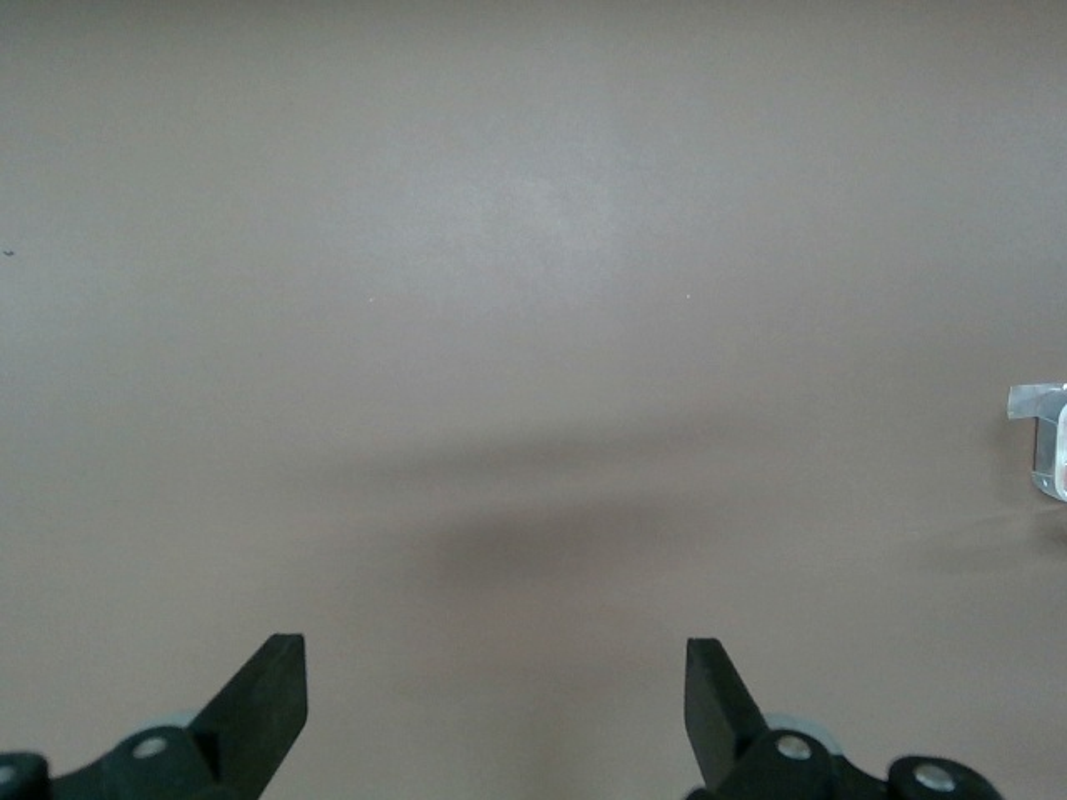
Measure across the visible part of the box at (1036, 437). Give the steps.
Real size ≈ 9.7 cm
Opposite edges: (1036, 384), (1036, 489)
Size in pixels = 489 - 384 = 105 px
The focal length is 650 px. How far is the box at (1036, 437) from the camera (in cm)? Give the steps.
Distance = focal length * real size / size in pixels = 650 * 9.7 / 105 = 60.0 cm
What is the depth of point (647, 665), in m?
0.616
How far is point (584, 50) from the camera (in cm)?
53.3
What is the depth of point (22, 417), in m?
0.577
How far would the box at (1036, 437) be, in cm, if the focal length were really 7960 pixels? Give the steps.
Distance = focal length * real size / size in pixels = 7960 * 9.7 / 105 = 735.4 cm
